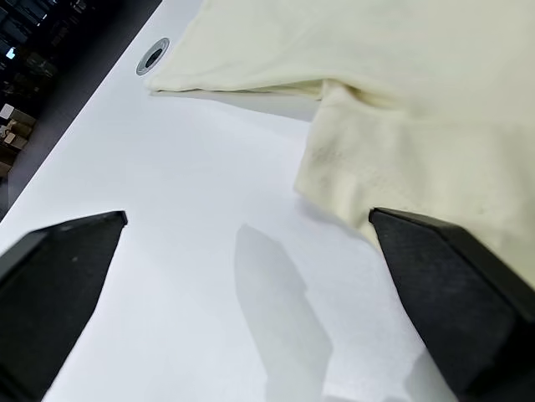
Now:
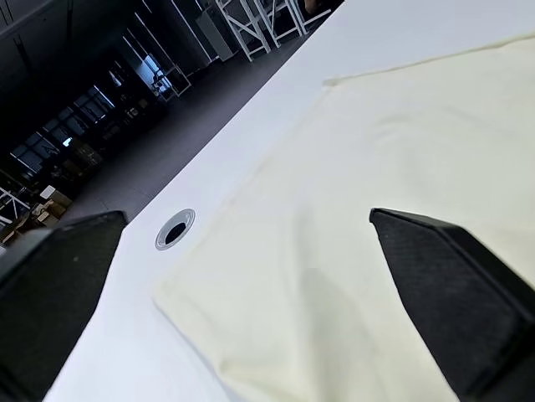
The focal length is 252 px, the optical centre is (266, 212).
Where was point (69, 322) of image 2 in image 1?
on the gripper
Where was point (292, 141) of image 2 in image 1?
out of view
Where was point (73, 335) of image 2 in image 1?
on the gripper
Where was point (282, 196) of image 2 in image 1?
out of view
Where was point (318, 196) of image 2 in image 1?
out of view
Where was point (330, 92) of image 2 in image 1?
out of view
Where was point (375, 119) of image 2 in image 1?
out of view
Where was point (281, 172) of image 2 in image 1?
out of view
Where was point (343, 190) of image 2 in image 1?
out of view
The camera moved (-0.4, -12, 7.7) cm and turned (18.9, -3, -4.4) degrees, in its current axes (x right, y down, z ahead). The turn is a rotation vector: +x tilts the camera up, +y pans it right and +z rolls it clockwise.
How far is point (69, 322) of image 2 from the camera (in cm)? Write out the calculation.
In image 1: it moves with the camera, so can't triangulate
Depth by eye ≈ 6.3 cm
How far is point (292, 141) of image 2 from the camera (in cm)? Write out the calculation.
In image 1: out of view, so can't triangulate
Depth by eye ≈ 32.2 cm
